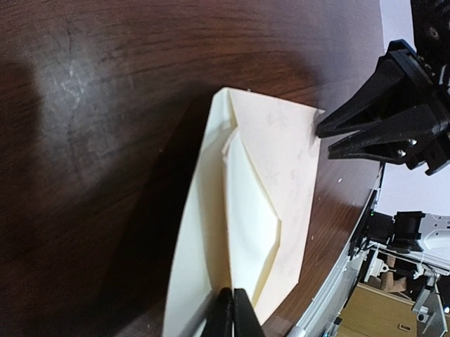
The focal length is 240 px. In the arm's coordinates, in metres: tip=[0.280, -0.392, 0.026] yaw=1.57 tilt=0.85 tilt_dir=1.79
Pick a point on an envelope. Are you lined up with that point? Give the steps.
Envelope: pixel (244, 226)
Spot straight below the gripper: (201, 277)
Offset right in the image ≈ 0.021 m
Offset up in the image ≈ 0.024 m
Image right, in the arm's axes = (cos(yaw), sin(yaw)) = (cos(1.57), sin(1.57)) = (0.001, 1.000)
Image up, in the arm's axes = (-sin(yaw), cos(yaw)) = (-1.000, 0.001)
Move = offset right * image right + offset up * image up = 0.021 * (0.001, 1.000) + 0.024 * (-1.000, 0.001) = (-0.024, 0.021) m
New position = tip + move = (0.280, -0.392) + (-0.024, 0.021) = (0.256, -0.371) m
Length of the move = sqrt((-0.024)^2 + 0.021^2) = 0.032 m
Lined up (within 0.02 m)? 0.032 >= 0.02, so no
